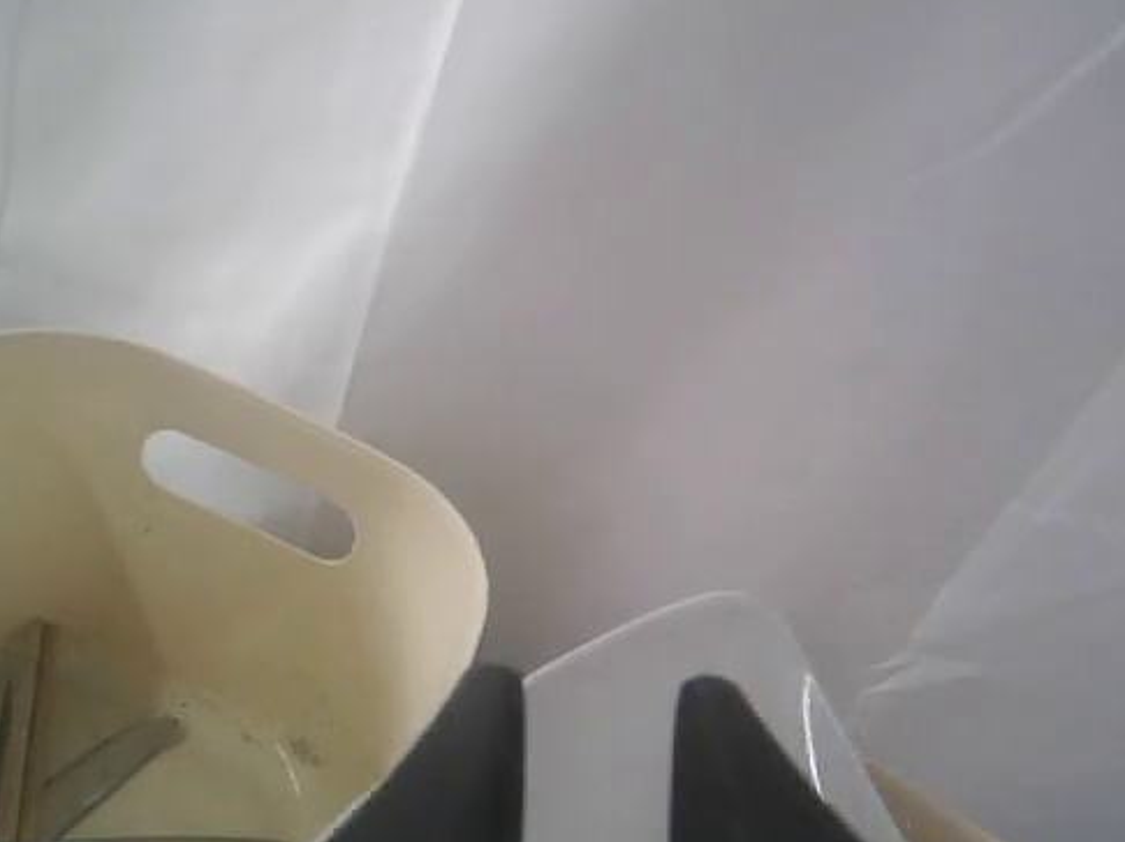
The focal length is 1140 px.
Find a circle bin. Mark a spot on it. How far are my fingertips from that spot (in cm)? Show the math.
Where the fingertips would meet: pixel (602, 753), depth ≈ 12.0 cm
Circle bin: pixel (304, 667), depth ≈ 40.6 cm
Forward = object depth - fingertip depth = 40.6 - 12.0 = 28.6 cm
Right of the fingertips ≈ -10.7 cm
Down from the fingertips ≈ 4.5 cm
Distance = √(forward² + right² + down²) = √(28.6² + (-10.7)² + 4.5²) = 30.9 cm
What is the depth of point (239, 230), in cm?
43.7
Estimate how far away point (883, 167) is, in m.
0.347
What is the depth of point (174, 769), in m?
0.400
